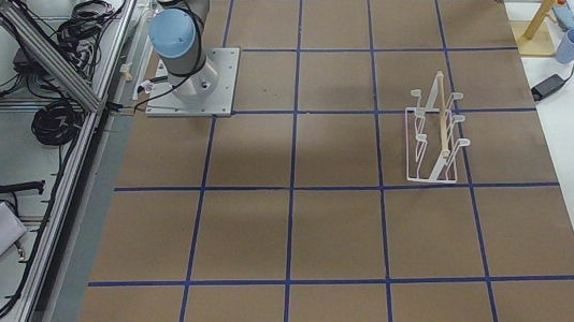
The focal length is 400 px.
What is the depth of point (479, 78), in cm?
122.8
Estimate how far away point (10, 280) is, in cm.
156.5
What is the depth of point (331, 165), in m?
1.093
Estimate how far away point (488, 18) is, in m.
1.359
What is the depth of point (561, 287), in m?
0.934
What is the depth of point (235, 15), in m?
1.375
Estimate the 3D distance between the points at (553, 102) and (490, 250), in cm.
59.0
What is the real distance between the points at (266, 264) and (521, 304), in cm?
60.5
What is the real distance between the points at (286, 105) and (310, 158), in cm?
19.0
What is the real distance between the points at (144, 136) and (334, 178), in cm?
56.4
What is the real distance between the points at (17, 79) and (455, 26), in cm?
215.4
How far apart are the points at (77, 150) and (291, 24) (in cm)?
125.7
